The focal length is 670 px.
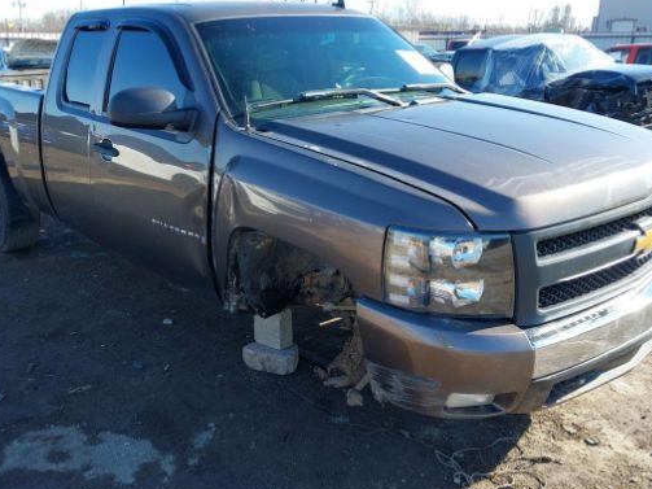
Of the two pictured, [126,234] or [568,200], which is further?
[126,234]

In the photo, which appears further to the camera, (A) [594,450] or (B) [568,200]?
(A) [594,450]

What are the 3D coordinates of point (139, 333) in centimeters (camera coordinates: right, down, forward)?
(-122, 58, 432)

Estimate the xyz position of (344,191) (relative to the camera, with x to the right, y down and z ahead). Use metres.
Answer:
(0.07, -0.20, 2.57)

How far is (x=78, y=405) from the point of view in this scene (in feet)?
11.4

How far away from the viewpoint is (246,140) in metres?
3.03

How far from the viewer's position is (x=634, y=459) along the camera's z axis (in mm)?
3093

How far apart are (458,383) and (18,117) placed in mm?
3932

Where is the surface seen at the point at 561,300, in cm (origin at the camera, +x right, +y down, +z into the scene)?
(89, 21, 256)

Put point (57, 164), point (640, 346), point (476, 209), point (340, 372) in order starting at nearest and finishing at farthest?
1. point (476, 209)
2. point (640, 346)
3. point (340, 372)
4. point (57, 164)

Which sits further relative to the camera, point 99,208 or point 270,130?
point 99,208

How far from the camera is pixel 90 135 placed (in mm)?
4021

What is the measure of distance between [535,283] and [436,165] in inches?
22.9

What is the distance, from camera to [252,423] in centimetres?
332

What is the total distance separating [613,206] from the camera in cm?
263

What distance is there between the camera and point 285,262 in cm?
320

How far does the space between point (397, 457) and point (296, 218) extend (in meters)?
1.23

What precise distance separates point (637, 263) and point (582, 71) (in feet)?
20.7

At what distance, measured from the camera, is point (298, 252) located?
10.3 feet

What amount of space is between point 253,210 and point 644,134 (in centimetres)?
197

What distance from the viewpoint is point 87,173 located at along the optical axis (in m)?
4.11

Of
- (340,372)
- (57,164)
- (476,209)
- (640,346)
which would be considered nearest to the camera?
(476,209)

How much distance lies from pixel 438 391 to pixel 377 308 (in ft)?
1.23
